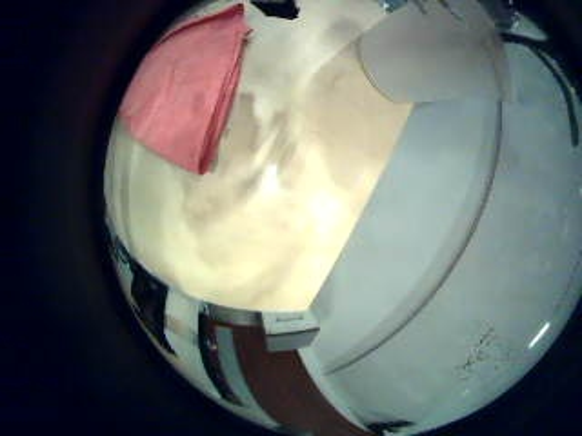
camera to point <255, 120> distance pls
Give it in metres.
0.139m
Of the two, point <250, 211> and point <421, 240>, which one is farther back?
point <421, 240>
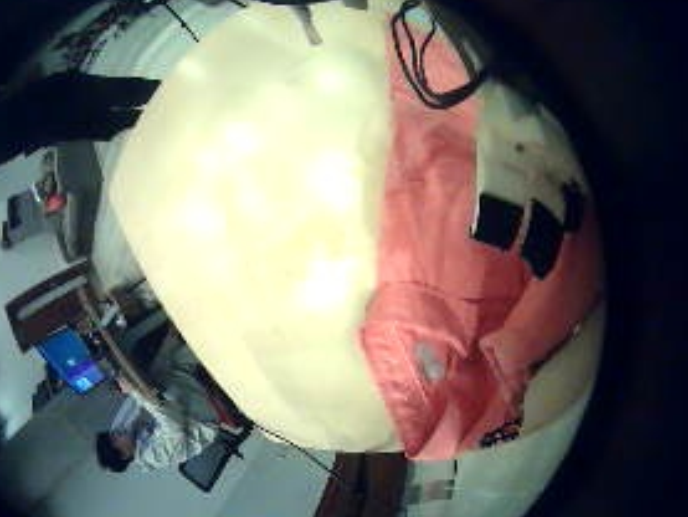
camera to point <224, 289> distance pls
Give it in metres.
0.204m
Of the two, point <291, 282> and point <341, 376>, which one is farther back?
point <341, 376>
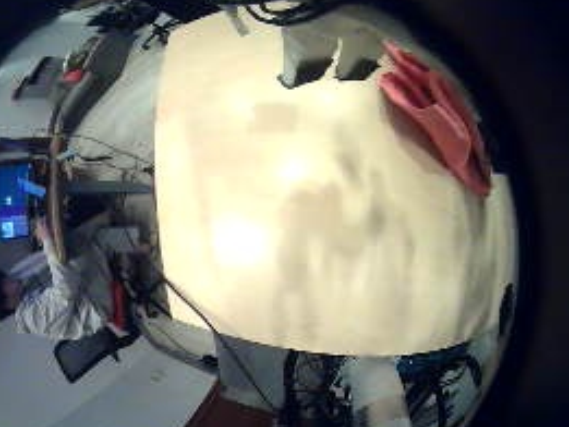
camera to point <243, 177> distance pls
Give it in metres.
0.225m
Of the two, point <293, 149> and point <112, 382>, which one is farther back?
point <112, 382>
